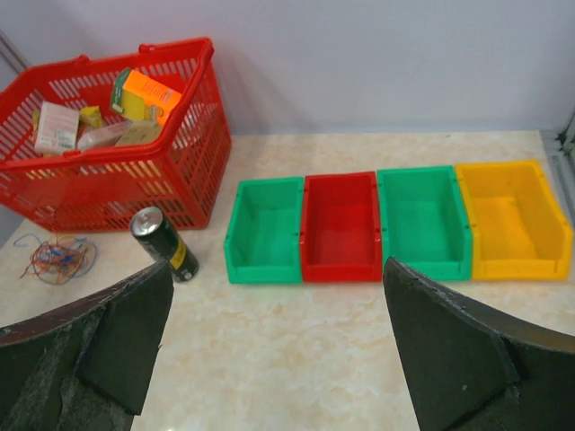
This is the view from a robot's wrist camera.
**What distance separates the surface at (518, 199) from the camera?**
0.569 metres

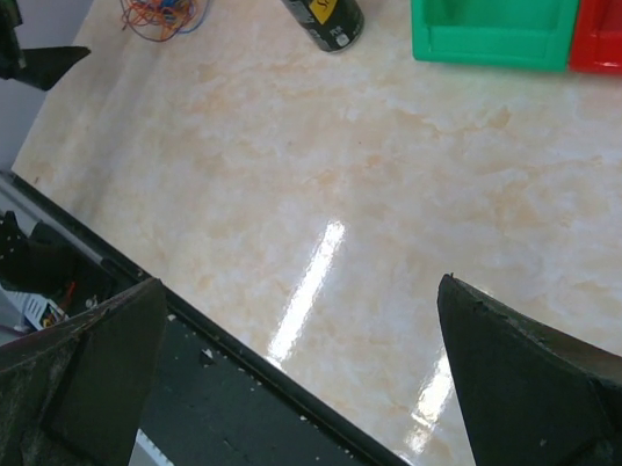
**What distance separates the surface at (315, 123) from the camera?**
0.456 metres

